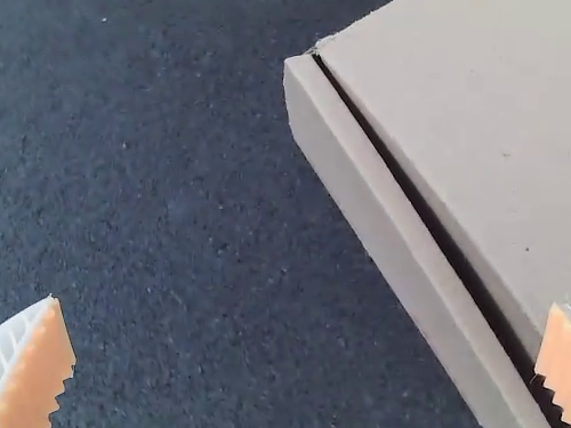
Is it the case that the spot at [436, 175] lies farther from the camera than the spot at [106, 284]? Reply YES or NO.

NO.

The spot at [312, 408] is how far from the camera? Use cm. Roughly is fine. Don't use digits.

Twenty-two centimetres.

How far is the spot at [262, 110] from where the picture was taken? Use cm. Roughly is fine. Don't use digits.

Twenty-three centimetres.

